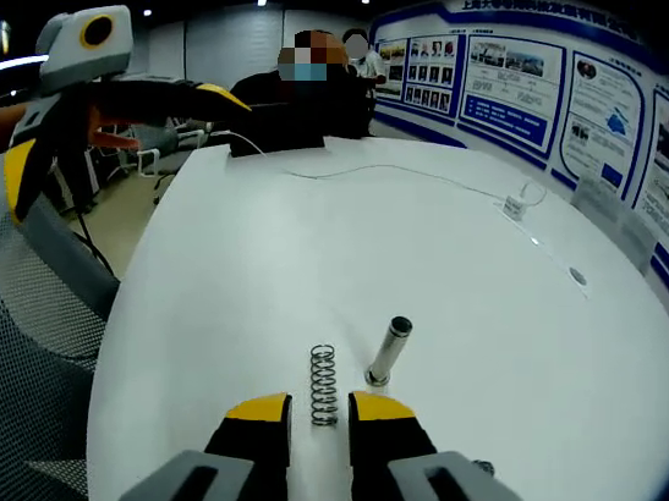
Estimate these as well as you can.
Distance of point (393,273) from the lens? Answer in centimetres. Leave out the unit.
24.0
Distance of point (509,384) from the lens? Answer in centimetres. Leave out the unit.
14.4
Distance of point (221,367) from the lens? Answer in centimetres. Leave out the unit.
14.7
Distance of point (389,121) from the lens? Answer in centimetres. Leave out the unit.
371.7
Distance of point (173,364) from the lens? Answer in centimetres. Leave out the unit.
14.1
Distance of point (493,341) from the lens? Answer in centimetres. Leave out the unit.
17.8
